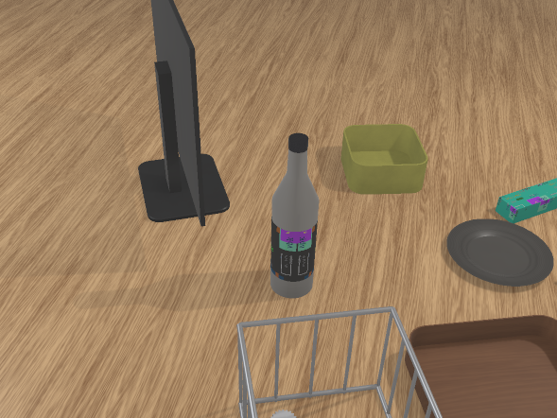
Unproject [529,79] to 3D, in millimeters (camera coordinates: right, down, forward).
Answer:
(701, -361, 1825)

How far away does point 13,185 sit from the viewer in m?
1.367

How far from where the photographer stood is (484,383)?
98.2 cm

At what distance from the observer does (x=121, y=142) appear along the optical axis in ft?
4.979

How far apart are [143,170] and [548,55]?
129.5 cm

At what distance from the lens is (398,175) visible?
1.347 m

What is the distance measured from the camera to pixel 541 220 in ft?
4.305

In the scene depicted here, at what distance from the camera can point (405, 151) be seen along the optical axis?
1498 mm

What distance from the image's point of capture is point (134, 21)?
212.4 centimetres

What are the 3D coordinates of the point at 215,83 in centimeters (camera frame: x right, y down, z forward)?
(-17.5, -34.6, 177.1)

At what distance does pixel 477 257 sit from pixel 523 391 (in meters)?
0.302

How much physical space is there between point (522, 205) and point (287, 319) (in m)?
0.665

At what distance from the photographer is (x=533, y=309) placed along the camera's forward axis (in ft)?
3.652

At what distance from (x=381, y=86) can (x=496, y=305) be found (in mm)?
834

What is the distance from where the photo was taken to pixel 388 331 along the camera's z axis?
89.2 cm

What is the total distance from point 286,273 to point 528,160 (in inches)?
28.55

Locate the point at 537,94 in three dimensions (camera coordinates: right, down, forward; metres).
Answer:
(0.698, -0.310, 1.757)
